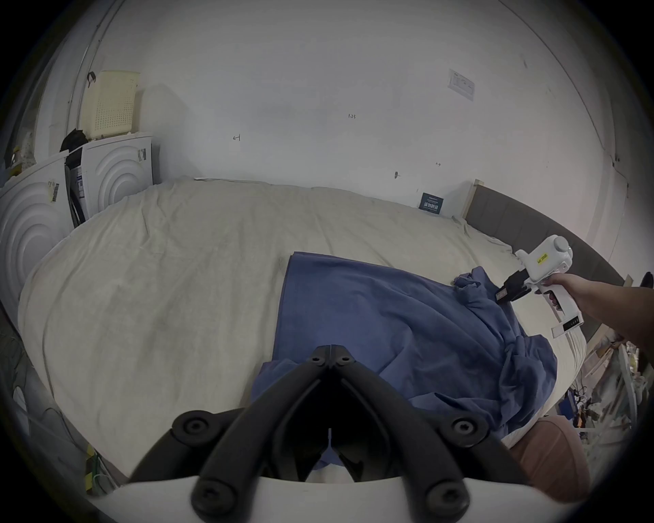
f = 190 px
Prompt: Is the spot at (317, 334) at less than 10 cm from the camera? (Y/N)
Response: N

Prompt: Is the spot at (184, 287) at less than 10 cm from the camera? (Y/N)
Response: N

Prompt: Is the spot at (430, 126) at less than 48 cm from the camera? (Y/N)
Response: N

